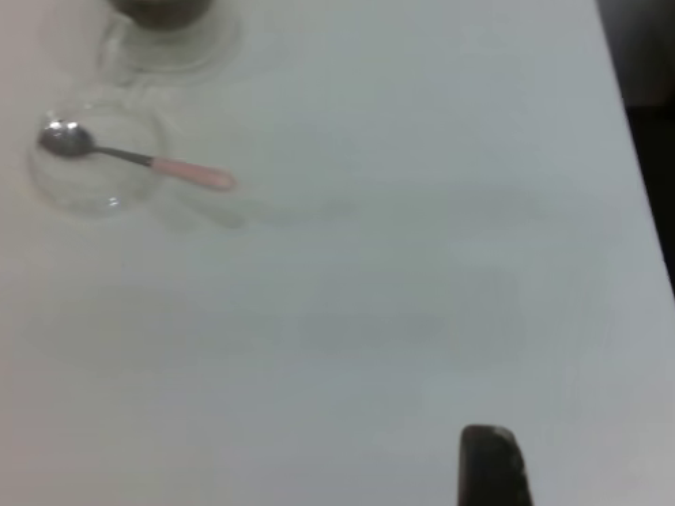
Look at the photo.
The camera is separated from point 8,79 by 562 mm.
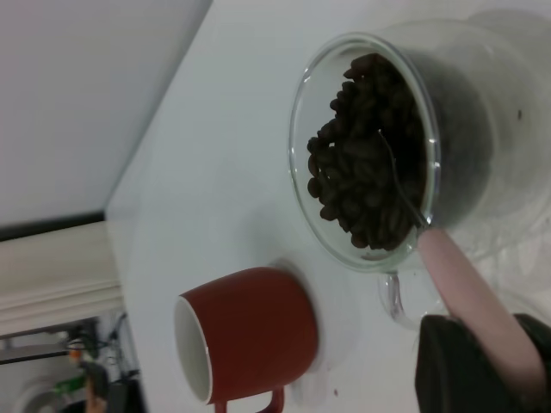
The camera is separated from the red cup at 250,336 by 351 mm.
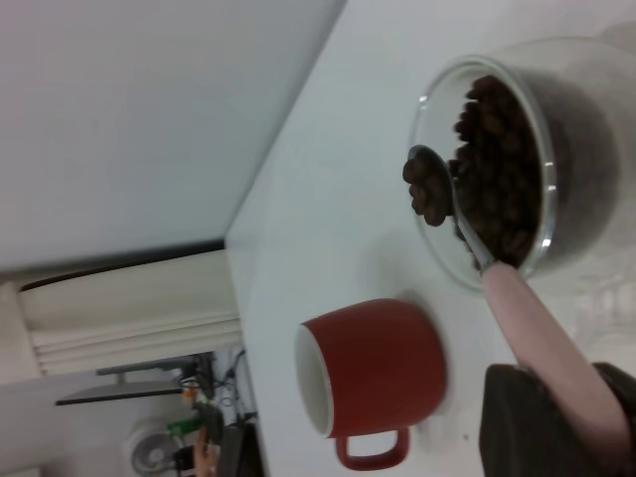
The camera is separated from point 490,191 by 234 mm.
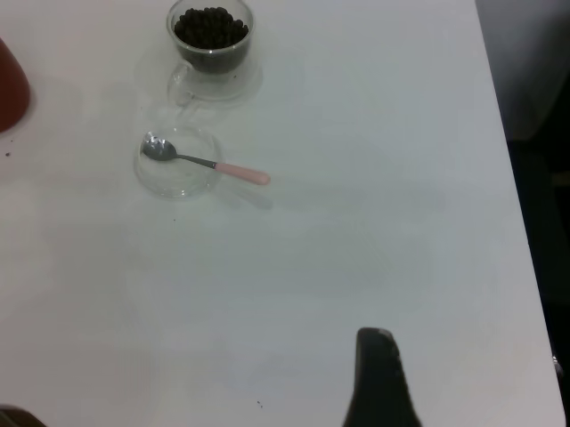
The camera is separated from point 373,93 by 593 mm.
